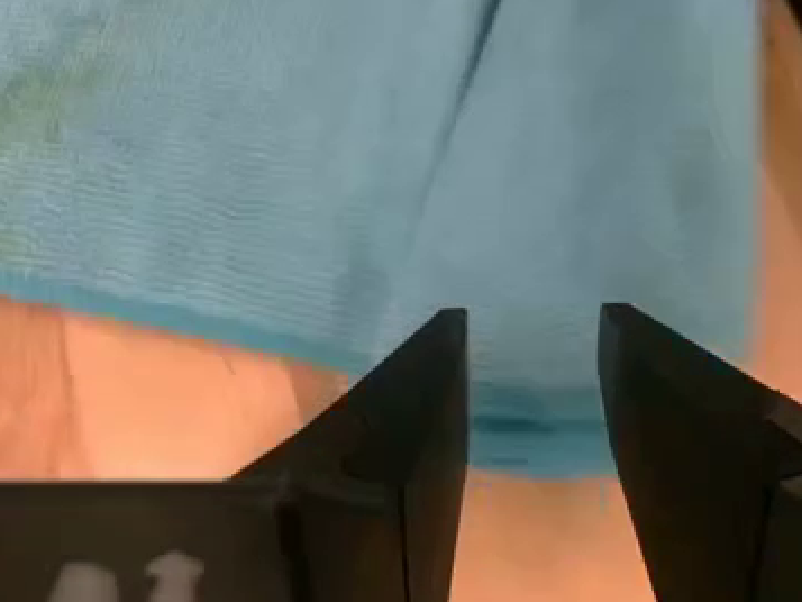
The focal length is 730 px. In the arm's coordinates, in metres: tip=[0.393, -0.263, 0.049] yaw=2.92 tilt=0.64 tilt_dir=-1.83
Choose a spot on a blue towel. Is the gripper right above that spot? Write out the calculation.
Blue towel: pixel (263, 73)
Going straight down, the gripper lands at: (509, 360)
Offset right in the image ≈ -0.053 m
Offset up in the image ≈ 0.061 m
Image right, in the arm's axes = (cos(yaw), sin(yaw)) = (cos(2.92), sin(2.92)) = (-0.976, 0.220)
Image up, in the arm's axes = (-sin(yaw), cos(yaw)) = (-0.220, -0.976)
Move = offset right × image right + offset up × image up = -0.053 × (-0.976, 0.220) + 0.061 × (-0.220, -0.976) = (0.038, -0.071) m
Goal = tip + move = (0.393, -0.263) + (0.038, -0.071) = (0.431, -0.334) m
Distance to move = √(0.038² + (-0.071)²) = 0.081 m
Lined up (within 0.02 m)? 0.081 ≥ 0.02, so no
